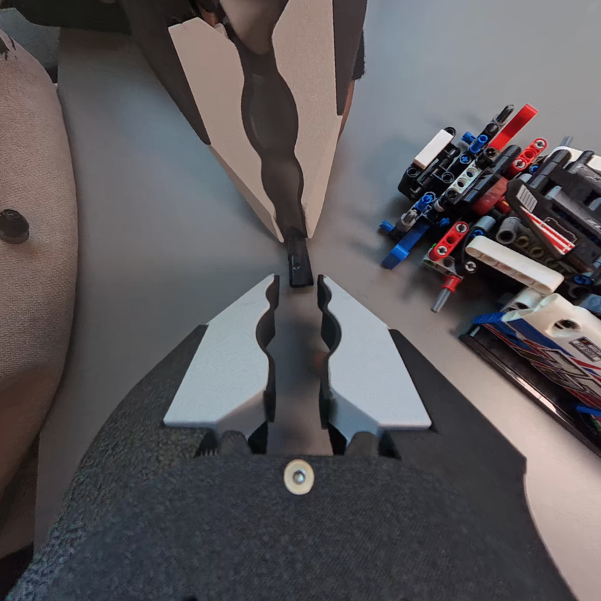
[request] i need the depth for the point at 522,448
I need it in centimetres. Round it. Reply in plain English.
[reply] 14 cm.
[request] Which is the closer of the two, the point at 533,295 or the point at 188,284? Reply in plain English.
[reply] It's the point at 533,295.
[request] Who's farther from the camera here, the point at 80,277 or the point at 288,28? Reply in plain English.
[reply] the point at 80,277
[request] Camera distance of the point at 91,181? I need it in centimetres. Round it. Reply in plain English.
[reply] Maybe 18 cm.
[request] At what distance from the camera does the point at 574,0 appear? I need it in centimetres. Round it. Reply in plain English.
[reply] I'd say 18 cm.
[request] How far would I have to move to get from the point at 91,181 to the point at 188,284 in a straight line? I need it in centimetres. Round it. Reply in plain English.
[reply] roughly 11 cm
